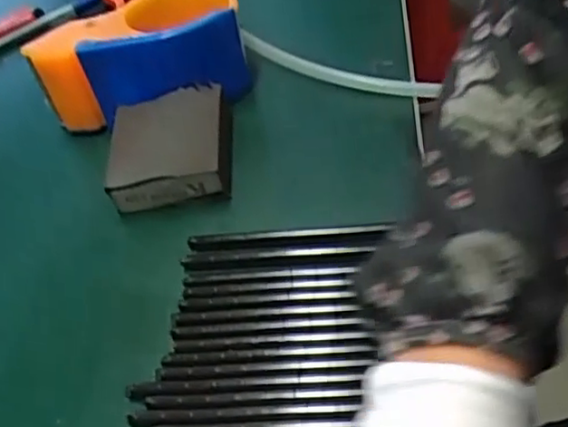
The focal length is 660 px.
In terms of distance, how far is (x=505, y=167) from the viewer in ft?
0.806

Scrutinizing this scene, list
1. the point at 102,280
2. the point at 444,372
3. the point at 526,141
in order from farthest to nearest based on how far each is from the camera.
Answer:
1. the point at 102,280
2. the point at 526,141
3. the point at 444,372

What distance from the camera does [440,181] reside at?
263 mm

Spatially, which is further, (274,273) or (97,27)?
(97,27)

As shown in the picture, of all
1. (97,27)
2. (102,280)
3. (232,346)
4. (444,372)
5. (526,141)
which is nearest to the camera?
(444,372)

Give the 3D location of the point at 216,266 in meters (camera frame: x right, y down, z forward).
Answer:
(-0.037, 0.031, 0.368)

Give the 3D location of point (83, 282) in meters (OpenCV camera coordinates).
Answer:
(-0.117, 0.043, 0.392)

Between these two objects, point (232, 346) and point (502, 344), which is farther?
point (232, 346)

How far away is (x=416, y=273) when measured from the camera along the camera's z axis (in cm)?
23.8

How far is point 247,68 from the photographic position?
469 millimetres

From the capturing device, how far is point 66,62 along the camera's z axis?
1.459ft

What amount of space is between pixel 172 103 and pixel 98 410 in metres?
0.210

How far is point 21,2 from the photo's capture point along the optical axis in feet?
2.262

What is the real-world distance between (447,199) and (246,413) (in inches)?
5.29

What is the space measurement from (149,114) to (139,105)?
12 mm

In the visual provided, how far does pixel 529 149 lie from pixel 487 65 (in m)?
0.043

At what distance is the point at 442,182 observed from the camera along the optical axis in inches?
10.28

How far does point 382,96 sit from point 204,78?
11.7 cm

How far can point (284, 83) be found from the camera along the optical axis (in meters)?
0.476

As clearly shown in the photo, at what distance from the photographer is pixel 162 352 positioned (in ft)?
1.101

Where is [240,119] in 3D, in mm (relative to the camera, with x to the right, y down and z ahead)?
(-29, -61, 470)

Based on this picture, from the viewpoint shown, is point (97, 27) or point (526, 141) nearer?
point (526, 141)

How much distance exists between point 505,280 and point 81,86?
32.5cm
